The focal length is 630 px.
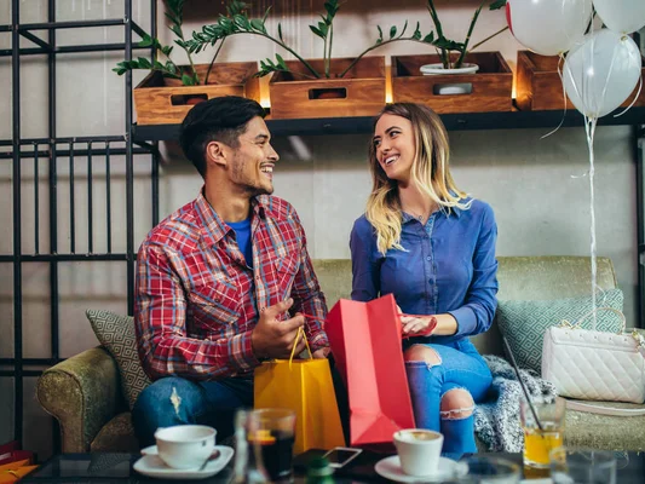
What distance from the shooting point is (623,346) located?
195 centimetres

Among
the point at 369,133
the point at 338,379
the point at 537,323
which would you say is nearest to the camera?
the point at 338,379

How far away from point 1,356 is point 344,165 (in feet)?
5.96

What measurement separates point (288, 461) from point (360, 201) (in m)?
1.97

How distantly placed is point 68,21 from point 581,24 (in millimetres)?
2156

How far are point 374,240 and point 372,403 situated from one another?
0.70 metres

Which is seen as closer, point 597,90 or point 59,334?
point 597,90

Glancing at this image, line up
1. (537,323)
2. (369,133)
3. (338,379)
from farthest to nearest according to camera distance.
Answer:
(369,133) → (537,323) → (338,379)

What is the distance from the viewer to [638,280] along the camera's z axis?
2.70 m

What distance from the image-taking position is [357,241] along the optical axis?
6.52ft

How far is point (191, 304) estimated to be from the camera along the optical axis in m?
1.85

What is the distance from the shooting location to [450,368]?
64.1 inches

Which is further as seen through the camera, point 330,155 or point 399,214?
point 330,155

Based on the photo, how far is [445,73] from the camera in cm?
240

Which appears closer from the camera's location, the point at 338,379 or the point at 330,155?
the point at 338,379

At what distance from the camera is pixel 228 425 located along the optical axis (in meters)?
1.77

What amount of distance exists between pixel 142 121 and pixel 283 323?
1.36 metres

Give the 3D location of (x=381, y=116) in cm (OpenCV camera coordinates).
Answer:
(19, -40, 201)

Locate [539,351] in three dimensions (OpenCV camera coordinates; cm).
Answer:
(75, 38, 220)

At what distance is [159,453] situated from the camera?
108 centimetres

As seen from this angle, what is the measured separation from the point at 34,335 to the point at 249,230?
58.6 inches

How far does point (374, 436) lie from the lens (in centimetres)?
132

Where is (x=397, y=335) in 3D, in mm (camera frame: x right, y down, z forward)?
(168, 210, 1410)
